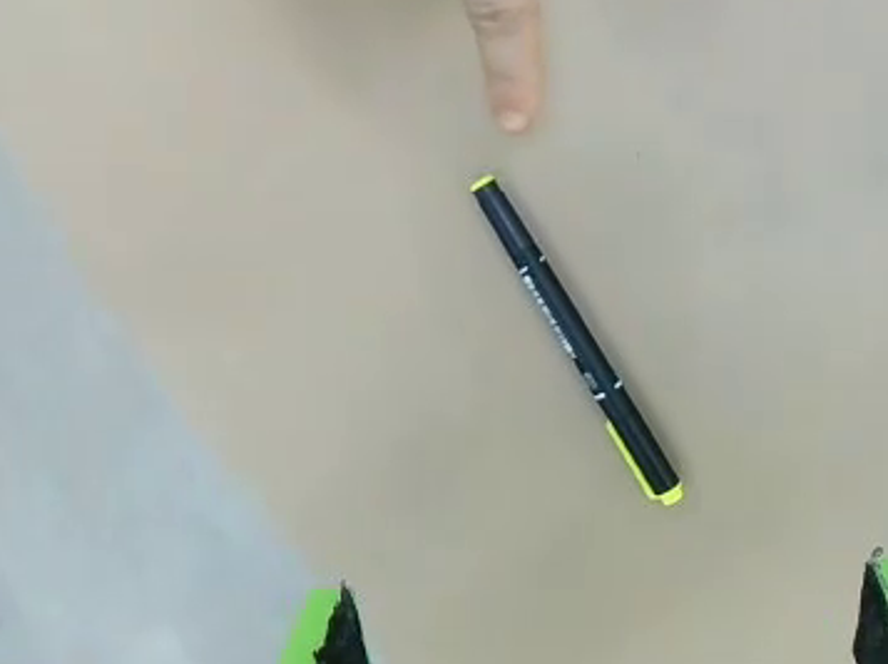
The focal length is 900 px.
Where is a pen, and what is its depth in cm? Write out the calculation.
Position in the image: (625, 424)
Edges: (479, 180), (673, 504)
Apparent span = √((673 - 479)² + (504 - 180)²) = 378 px
True span ≈ 13.5 cm
Distance = focal length × true span / apparent span = 900 × 13.5 / 378 = 32.1 cm
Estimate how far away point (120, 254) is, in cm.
33.4
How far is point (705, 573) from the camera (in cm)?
33.2
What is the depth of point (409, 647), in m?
0.35
